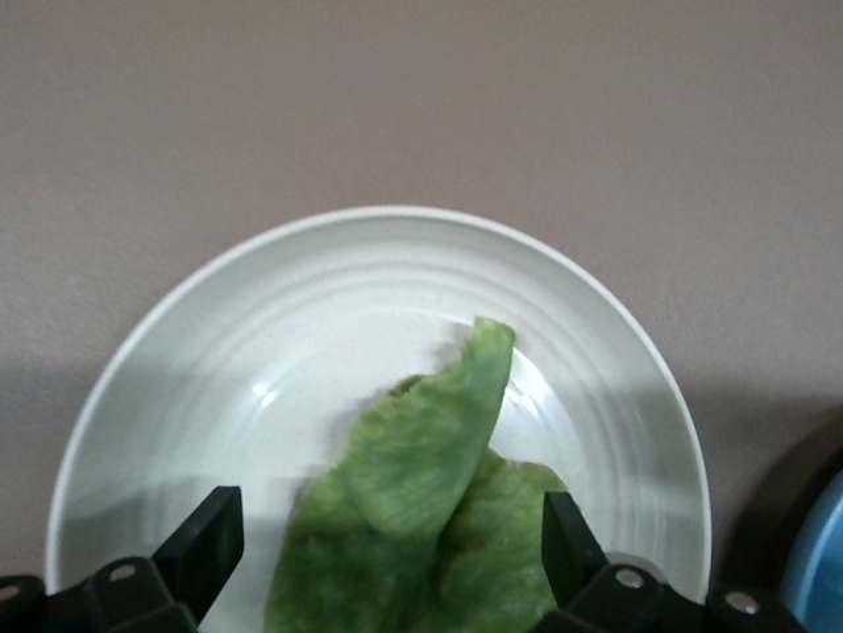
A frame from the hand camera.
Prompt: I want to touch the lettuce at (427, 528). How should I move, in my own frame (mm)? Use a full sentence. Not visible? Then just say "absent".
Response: The end effector reaches the lettuce at (427, 528) with its fingertips after moving 11mm right, 0mm down and 8mm back.

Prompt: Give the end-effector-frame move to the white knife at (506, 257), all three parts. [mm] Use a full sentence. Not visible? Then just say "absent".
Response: absent

